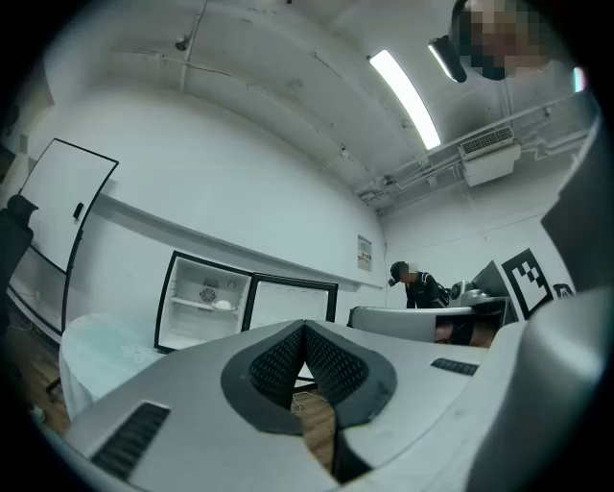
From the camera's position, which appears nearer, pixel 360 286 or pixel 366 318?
pixel 366 318

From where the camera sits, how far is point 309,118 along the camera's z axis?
1478mm

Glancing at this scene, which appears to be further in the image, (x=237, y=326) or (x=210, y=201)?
(x=210, y=201)

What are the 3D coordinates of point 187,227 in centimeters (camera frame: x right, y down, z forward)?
(-94.7, -15.2, 94.4)

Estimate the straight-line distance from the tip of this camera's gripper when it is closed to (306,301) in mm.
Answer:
550

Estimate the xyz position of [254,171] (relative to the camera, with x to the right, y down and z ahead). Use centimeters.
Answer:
(-57.0, -80.5, 140.1)

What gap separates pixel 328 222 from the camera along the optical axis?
6.180 feet

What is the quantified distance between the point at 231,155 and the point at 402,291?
3040 mm

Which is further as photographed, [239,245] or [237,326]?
[239,245]

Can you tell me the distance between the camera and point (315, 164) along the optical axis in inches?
79.56

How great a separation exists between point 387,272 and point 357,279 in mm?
899

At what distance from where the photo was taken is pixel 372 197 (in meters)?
2.49

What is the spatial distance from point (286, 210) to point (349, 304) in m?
1.43

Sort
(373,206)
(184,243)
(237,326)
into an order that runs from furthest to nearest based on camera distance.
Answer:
(373,206) → (184,243) → (237,326)

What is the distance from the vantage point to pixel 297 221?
1594 millimetres

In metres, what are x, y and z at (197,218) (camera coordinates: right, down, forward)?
(-0.900, -0.227, 1.001)

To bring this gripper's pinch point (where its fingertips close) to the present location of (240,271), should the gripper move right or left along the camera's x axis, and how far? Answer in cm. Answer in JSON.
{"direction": "left", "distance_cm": 34.8}

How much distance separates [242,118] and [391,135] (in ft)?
6.65

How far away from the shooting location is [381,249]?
2.57 metres

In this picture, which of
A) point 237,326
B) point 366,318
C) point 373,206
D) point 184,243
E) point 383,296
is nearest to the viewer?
point 366,318

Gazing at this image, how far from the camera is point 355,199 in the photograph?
8.016 feet

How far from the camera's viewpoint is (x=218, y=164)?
1.17m

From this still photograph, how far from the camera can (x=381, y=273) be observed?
2393 millimetres

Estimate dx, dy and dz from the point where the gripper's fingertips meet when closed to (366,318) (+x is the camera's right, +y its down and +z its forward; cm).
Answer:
(4.3, 0.9, 0.2)

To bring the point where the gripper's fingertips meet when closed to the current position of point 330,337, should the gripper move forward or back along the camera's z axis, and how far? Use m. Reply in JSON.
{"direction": "back", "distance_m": 0.031}

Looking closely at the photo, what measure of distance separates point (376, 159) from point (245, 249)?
2.25 meters

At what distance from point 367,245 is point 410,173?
143.1cm
